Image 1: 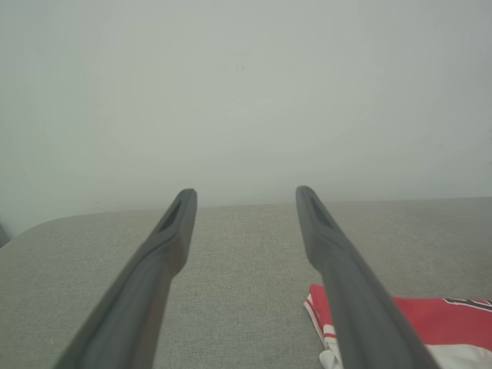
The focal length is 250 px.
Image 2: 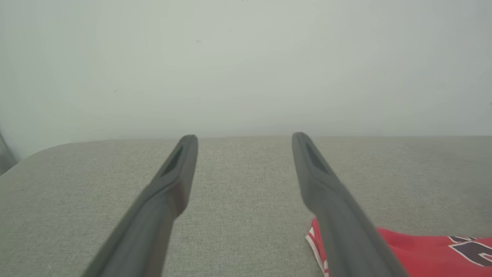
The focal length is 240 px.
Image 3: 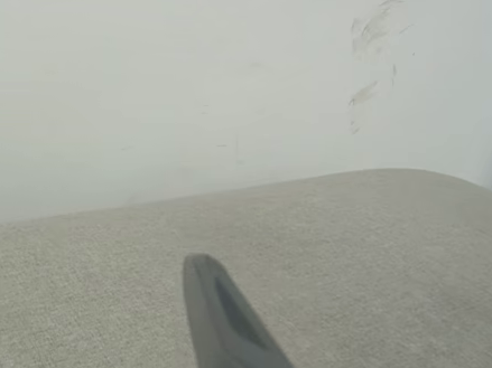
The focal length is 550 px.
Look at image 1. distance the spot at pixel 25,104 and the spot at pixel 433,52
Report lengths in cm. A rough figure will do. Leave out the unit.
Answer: 95
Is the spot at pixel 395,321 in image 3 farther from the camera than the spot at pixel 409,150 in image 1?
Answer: No
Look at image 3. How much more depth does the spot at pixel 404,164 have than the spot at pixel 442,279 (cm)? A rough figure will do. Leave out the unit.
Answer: 56
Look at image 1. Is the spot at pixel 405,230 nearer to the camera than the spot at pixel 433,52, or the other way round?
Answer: spot at pixel 405,230
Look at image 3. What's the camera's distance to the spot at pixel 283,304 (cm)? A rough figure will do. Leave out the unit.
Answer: 34
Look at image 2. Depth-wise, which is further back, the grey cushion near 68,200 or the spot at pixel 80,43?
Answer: spot at pixel 80,43
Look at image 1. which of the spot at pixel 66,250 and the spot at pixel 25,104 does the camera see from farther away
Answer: spot at pixel 25,104
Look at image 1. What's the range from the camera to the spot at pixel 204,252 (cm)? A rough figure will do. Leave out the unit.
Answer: 38
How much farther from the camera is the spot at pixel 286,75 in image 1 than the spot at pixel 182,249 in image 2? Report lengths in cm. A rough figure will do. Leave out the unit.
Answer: 30
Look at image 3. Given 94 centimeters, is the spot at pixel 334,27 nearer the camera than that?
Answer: Yes
